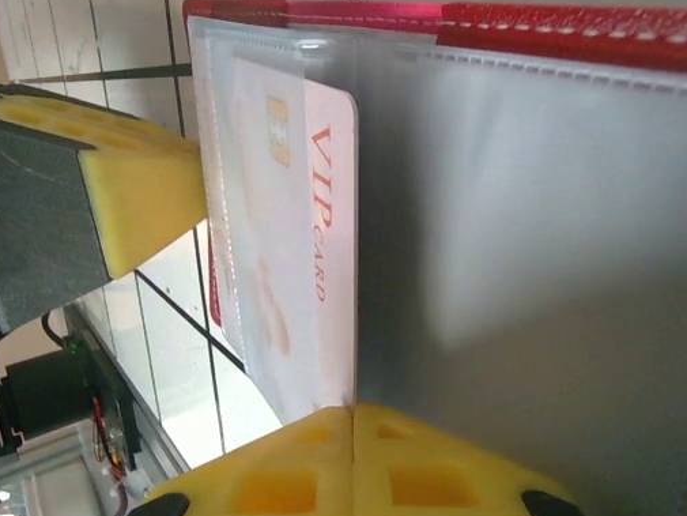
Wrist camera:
How far away from the viewer does the spot at (210, 262) sit? A rough figure will do. 0.19m
So how far away from us is the pale credit card at (293, 233) in this picture? A rough figure will do. 0.10m
Nearer to camera: the spot at (524, 42), or the spot at (331, 52)? the spot at (524, 42)
Which is farther away in this picture, the spot at (384, 105) or the spot at (527, 95)? the spot at (384, 105)
Say whether the spot at (430, 116) sits closer to the lens than the spot at (163, 81) does. yes
What's the length of the vector from the pale credit card at (293, 233) to the spot at (384, 105)? A rough figure will do. 0.03m
